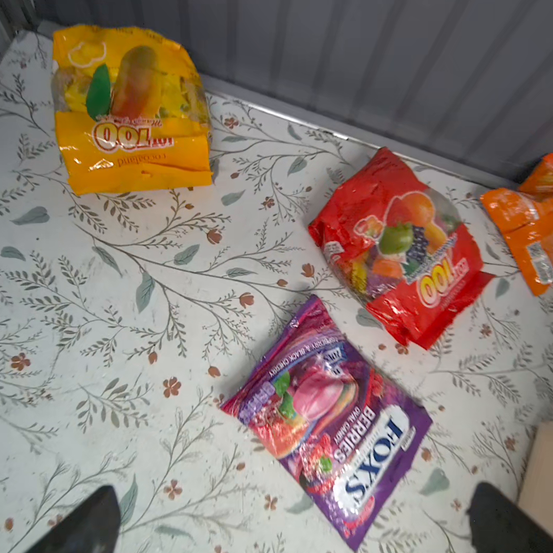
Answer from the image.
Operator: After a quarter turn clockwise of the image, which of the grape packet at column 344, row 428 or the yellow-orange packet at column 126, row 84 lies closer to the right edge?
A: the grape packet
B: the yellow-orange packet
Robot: B
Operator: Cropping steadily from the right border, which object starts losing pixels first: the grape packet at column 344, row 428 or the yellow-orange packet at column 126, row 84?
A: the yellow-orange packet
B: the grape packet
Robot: B
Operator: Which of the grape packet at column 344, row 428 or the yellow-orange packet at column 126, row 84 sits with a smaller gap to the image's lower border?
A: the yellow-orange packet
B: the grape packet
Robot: B
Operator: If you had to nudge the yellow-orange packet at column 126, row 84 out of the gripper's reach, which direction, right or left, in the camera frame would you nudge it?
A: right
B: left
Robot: B
